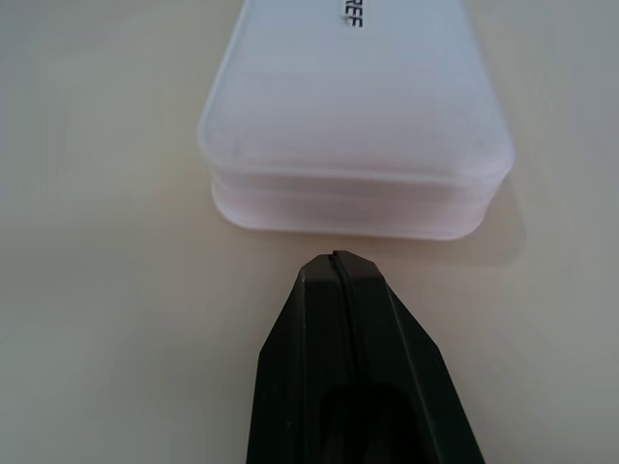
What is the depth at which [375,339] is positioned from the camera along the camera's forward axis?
0.062 metres

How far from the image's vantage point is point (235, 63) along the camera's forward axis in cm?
10.5

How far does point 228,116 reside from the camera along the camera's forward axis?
93mm

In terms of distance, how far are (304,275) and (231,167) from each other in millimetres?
31

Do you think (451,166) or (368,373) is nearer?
(368,373)

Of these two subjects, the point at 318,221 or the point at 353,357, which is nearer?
the point at 353,357

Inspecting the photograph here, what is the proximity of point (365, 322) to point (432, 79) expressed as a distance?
74 mm

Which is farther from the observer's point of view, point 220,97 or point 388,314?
point 220,97

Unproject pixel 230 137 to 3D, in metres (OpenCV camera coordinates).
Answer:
(-0.017, -0.022, 0.090)

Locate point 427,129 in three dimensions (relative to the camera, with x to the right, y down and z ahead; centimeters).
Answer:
(3.0, -2.5, 9.4)

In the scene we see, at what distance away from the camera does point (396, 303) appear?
7.1cm

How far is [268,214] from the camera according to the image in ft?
0.336

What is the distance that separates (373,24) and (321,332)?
0.319 ft

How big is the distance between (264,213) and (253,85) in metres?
0.034

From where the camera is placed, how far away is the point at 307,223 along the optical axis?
0.103 metres

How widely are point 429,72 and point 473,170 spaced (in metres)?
0.036

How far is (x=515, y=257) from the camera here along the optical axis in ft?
0.350

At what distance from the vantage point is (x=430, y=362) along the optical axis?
6.2cm

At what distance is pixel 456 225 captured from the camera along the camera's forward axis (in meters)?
0.102

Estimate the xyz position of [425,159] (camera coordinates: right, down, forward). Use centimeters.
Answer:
(2.8, -1.7, 8.9)

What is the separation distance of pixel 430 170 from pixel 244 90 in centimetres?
5.1
